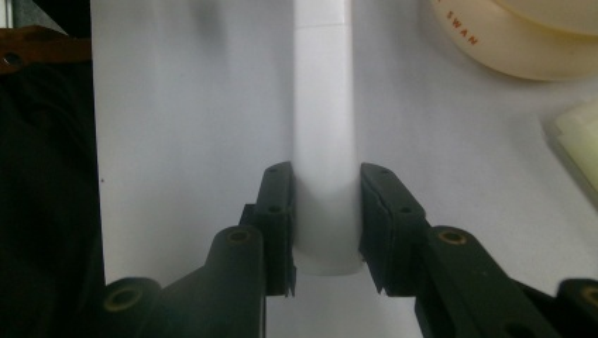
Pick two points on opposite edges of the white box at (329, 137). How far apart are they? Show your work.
True size ≈ 1.8 cm
Edges: (293, 138), (354, 137)
Size in the image = sqrt((354 - 293)^2 + (138 - 137)^2) = 61 px
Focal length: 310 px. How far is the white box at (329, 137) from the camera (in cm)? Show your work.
Distance from the camera = focal length * true size / size in the image = 310 * 1.8 / 61 = 9.1 cm
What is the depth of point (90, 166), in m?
0.252
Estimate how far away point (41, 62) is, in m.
0.290
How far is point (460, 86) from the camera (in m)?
0.143
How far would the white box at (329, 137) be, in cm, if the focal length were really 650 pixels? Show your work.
Distance from the camera = focal length * true size / size in the image = 650 * 1.8 / 61 = 19.2 cm
